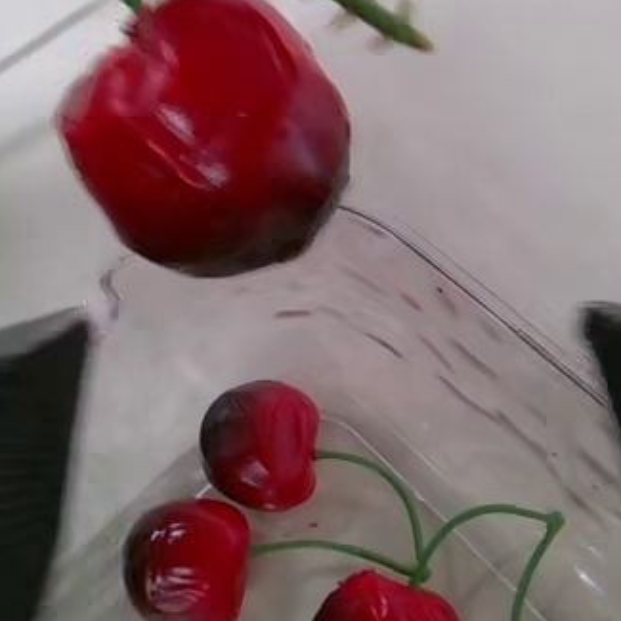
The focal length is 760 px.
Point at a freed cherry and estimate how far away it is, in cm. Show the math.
Pixel: (260, 427)
Endpoints: (260, 381), (260, 509)
Size in pixels = 509 - 381 = 128 px
Actual size: about 3.1 cm
Depth = focal length * actual size / size in pixels = 760 * 3.1 / 128 = 18.4 cm
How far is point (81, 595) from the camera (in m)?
0.193
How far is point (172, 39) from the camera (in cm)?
8.4
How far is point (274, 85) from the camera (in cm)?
8.6
